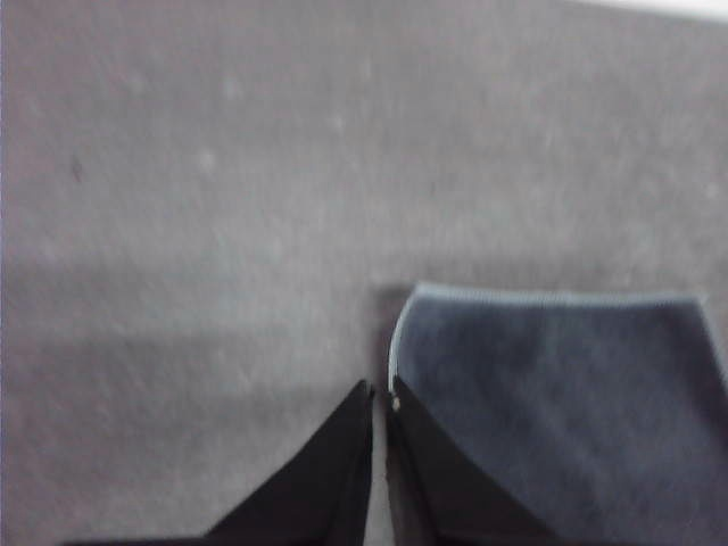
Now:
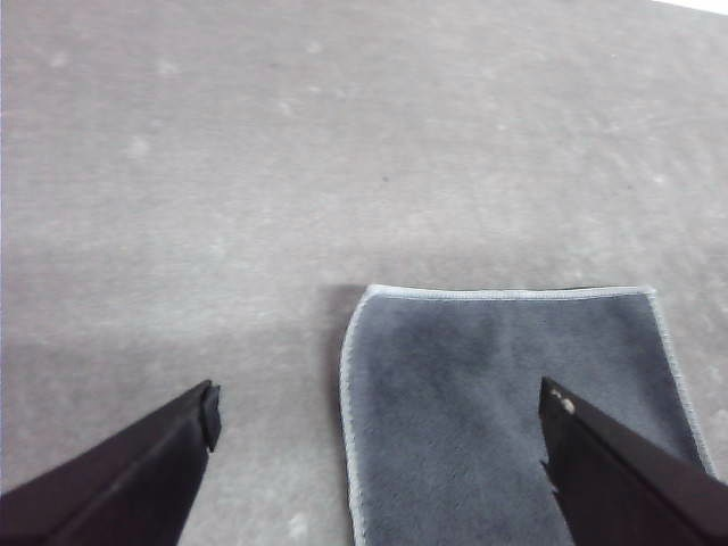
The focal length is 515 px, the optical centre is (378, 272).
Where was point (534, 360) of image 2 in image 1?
[579, 363]
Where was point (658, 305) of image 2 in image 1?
[708, 312]
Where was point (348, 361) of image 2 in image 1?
[396, 356]
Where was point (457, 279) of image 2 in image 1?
[502, 283]
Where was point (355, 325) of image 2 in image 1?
[402, 324]
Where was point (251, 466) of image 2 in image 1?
hidden
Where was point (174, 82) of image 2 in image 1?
[240, 103]
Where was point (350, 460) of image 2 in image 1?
hidden
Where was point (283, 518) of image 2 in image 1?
hidden
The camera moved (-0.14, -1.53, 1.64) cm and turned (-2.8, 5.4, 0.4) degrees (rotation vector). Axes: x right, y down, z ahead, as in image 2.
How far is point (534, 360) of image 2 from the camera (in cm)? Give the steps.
Same point in image 1: (579, 363)
Lens distortion: small
Corrected for the turn = (579, 363) rotated by (2.8, -5.4, -0.4) degrees = (524, 334)
Shift in y = 334 - 360 = -26 px
Pixels from centre = 334 - 272 = 62 px
Depth = (focal length * move down - pixels from centre * move ahead) / shift = (515 * (-1.53) - 62 * 1.64) / (-26) = (-787.95 - 101.68) / (-26) = -889.63 / (-26) = 34.2 cm
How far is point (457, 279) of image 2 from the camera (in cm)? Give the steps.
Same point in image 1: (502, 283)
Lens distortion: small
Corrected for the turn = (502, 283) rotated by (2.8, -5.4, -0.4) degrees = (452, 257)
Shift in y = 257 - 279 = -22 px
Pixels from centre = 257 - 272 = -15 px
Depth = (focal length * move down - pixels from centre * move ahead) / shift = (515 * (-1.53) - (-15) * 1.64) / (-22) = (-787.95 - (-24.6)) / (-22) = -763.35 / (-22) = 34.7 cm
